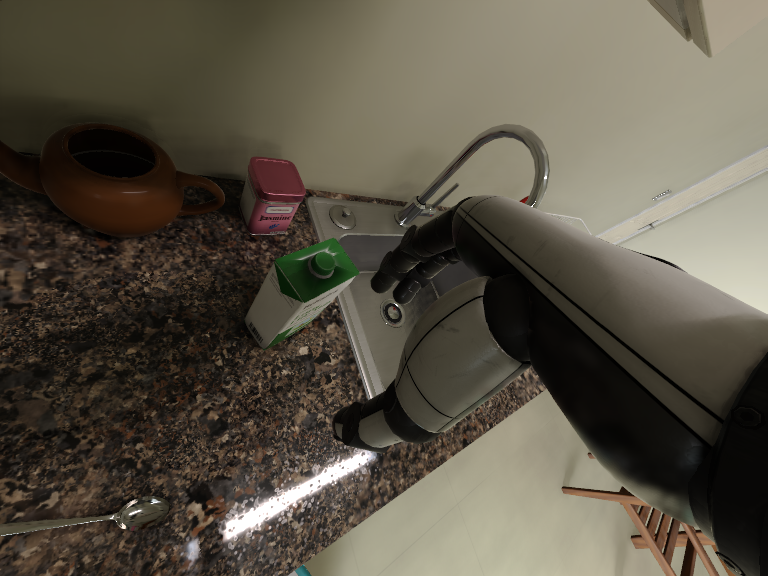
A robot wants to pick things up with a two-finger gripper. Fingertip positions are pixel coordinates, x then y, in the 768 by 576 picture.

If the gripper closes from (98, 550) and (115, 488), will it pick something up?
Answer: Yes

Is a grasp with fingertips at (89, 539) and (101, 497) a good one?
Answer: Yes

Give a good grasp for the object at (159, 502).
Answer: [[94, 534], [105, 501]]

